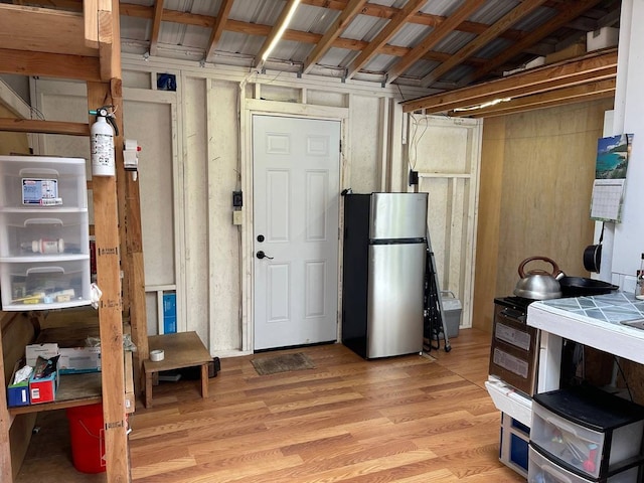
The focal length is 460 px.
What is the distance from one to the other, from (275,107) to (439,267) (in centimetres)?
252

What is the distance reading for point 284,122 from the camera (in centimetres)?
424

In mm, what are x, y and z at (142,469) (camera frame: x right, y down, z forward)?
(-1000, 1269, 2557)

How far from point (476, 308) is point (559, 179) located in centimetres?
177

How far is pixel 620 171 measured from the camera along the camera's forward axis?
2.52 metres

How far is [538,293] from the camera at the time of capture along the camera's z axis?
7.86 feet

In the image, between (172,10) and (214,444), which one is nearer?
(214,444)

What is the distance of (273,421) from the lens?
3.12m

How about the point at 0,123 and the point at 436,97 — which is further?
the point at 436,97

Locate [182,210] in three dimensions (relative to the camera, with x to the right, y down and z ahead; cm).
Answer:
(-120, -26, 394)

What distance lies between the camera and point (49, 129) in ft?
6.19

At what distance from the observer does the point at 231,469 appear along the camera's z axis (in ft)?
8.45

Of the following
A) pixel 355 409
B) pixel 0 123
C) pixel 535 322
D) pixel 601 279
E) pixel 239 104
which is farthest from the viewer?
pixel 239 104

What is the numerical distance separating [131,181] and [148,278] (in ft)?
3.43

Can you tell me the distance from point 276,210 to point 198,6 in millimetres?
1777

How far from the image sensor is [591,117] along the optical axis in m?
4.02

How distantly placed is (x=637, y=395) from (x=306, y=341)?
2832 mm

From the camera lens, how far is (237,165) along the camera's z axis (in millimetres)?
4121

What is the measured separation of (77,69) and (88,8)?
1.63 feet

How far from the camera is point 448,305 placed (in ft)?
16.0

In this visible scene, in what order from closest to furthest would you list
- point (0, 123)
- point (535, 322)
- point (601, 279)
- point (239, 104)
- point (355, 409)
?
point (0, 123) → point (535, 322) → point (601, 279) → point (355, 409) → point (239, 104)

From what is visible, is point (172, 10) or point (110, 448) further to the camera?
point (172, 10)

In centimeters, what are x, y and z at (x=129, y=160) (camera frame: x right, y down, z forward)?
(-113, -48, 270)
